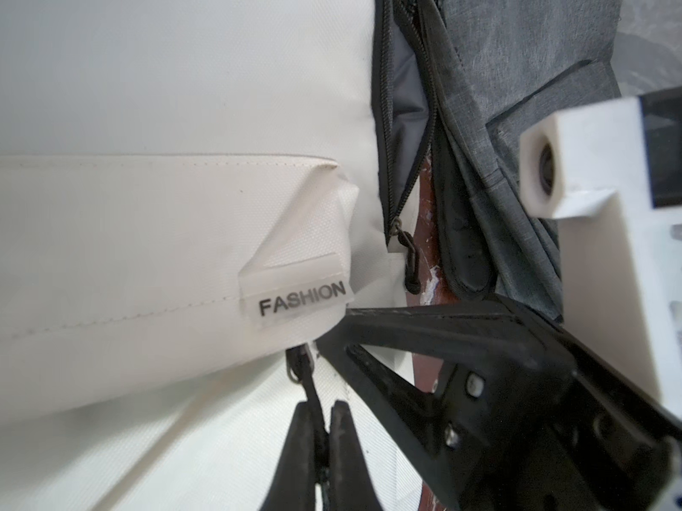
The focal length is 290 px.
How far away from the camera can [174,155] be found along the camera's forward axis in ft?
0.286

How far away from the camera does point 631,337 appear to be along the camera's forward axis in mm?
90

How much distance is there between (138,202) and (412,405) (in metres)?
0.124

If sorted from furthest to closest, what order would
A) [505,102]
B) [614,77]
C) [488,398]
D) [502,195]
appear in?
[614,77] > [505,102] > [502,195] > [488,398]

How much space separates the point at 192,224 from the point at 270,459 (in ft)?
0.317

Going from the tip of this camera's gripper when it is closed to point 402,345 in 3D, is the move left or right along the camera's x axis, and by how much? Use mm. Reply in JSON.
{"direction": "right", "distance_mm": 29}

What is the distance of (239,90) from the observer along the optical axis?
0.097m

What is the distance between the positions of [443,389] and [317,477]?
2.54 inches

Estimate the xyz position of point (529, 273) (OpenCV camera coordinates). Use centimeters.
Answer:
(16.3, 1.5, 26.0)

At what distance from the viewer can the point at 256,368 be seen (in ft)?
0.373

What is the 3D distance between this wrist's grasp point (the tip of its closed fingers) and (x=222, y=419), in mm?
43

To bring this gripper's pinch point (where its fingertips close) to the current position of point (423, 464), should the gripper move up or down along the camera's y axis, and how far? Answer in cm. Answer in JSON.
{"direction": "down", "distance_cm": 2.4}

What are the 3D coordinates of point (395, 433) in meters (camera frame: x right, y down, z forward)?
(0.022, 0.067, 0.117)

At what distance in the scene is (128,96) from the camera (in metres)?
0.082

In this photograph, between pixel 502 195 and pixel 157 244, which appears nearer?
pixel 157 244

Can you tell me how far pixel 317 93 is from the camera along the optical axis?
0.375 ft

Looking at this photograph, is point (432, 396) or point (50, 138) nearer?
point (50, 138)

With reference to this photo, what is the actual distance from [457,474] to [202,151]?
0.138 meters

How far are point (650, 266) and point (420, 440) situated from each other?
0.089m

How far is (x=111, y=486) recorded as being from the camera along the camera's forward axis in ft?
0.297

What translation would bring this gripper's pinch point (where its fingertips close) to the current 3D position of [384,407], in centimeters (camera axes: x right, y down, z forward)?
(2.3, 0.8, 2.4)

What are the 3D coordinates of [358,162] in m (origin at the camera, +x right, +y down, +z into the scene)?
(0.007, -0.039, 0.130)

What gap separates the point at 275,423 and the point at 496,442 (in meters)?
0.083

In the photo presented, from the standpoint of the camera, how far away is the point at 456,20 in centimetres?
20.8

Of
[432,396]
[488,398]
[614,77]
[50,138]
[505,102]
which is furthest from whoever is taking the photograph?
[614,77]

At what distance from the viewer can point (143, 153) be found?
0.084 meters

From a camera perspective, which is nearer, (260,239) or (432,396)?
(260,239)
